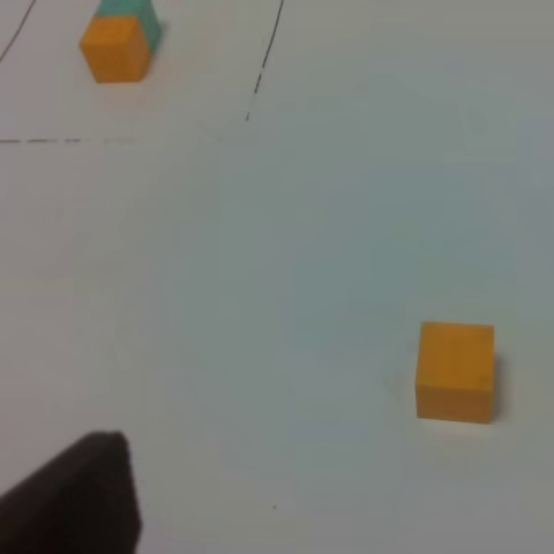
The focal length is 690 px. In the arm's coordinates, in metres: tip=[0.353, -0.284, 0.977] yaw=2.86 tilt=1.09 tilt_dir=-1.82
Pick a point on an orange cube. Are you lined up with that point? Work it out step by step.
Orange cube: pixel (455, 371)
Where the gripper would land if it went straight down: below the picture
Gap right in the picture ≈ 0.030 m
Gap up in the picture ≈ 0.144 m
Picture right, in the arm's axes = (cos(yaw), sin(yaw)) = (cos(2.86), sin(2.86)) = (-0.961, 0.278)
Picture up, in the arm's axes = (-sin(yaw), cos(yaw)) = (-0.278, -0.961)
Move = gap right * picture right + gap up * picture up = 0.030 * (-0.961, 0.278) + 0.144 * (-0.278, -0.961) = (-0.069, -0.130) m
New position = tip + move = (0.353, -0.284) + (-0.069, -0.130) = (0.284, -0.414) m
Distance to move = sqrt((-0.069)^2 + (-0.130)^2) = 0.147 m
Lined up (within 0.02 m)? 0.147 >= 0.02, so no
